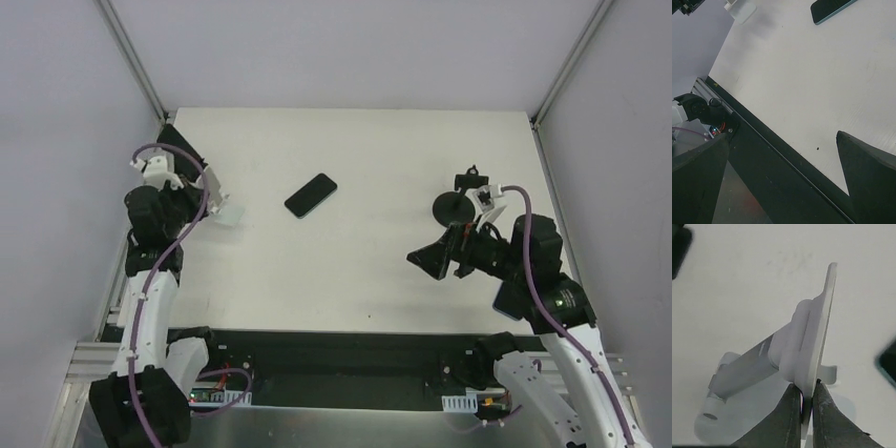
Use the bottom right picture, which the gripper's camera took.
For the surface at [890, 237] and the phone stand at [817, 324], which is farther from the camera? I think the surface at [890, 237].
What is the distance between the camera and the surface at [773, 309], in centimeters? Maybe 37.8 centimeters.
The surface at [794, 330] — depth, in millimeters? It's 146 millimeters away.
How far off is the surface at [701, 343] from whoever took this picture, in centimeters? The depth is 34.3 centimeters.
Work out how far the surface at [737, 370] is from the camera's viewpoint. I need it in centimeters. The depth is 19.7 centimeters.
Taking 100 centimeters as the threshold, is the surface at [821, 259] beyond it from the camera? no
